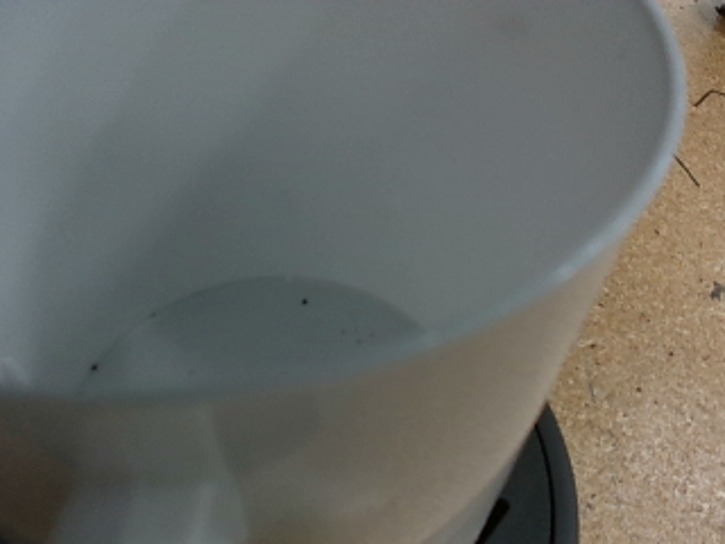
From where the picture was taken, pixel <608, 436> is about 17.8 cm away.
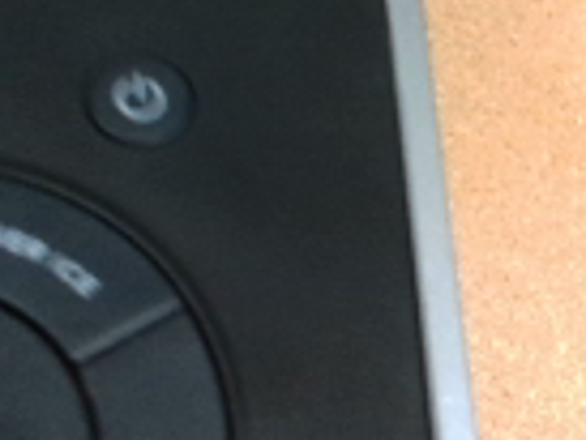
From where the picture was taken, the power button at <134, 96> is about 15.4 cm away.
